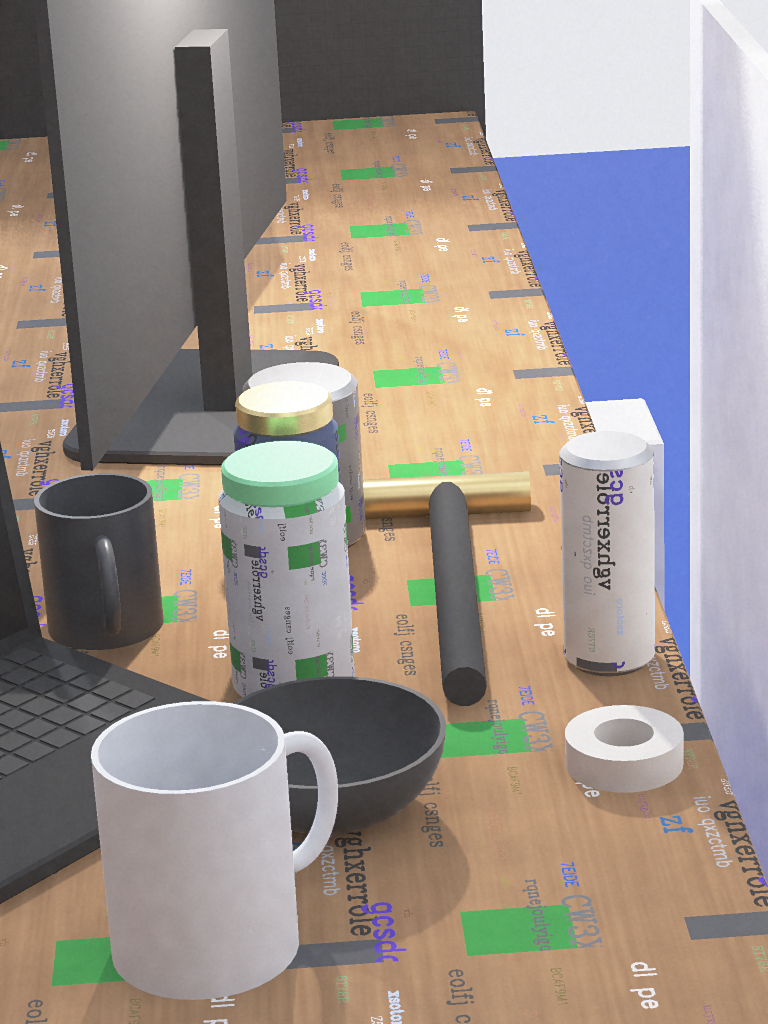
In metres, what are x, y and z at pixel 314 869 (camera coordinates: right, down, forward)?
(-0.035, 0.180, 1.282)

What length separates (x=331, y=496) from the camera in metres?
1.41

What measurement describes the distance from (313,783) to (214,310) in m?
0.57

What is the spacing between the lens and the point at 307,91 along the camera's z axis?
2.68 m

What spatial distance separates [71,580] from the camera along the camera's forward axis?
1.51 m

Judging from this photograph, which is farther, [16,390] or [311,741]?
[16,390]

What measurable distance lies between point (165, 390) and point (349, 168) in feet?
2.15

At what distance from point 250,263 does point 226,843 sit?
114.3 centimetres

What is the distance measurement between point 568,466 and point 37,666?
0.33 metres

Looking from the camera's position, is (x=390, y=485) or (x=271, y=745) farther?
(x=390, y=485)

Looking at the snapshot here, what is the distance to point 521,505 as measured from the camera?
1680 millimetres

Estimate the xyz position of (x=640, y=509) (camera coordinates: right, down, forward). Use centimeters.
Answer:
(14.4, -0.1, 142.5)

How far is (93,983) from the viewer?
1.20 metres

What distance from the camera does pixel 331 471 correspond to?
4.597ft

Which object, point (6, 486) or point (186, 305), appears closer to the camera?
point (6, 486)

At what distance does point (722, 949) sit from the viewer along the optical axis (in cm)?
119.7

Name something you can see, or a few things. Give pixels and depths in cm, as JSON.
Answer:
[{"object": "can", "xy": [608, 552], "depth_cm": 142.9}]

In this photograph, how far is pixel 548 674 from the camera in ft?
4.82
